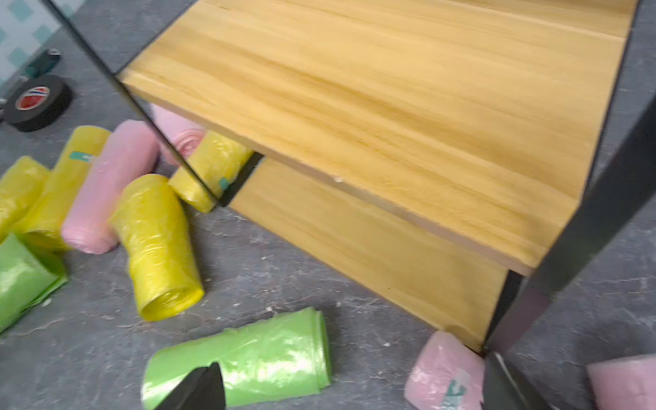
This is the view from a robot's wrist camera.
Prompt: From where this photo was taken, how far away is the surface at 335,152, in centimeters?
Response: That's 19.6 centimeters.

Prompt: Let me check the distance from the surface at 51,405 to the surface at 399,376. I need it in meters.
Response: Roughly 0.306 meters in a straight line.

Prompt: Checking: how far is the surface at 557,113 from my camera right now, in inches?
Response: Maybe 7.1 inches.

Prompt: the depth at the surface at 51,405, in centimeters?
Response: 34.6 centimeters, roughly.

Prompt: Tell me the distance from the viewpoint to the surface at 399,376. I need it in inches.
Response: That's 11.8 inches.

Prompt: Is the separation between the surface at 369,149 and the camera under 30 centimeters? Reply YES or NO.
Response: YES

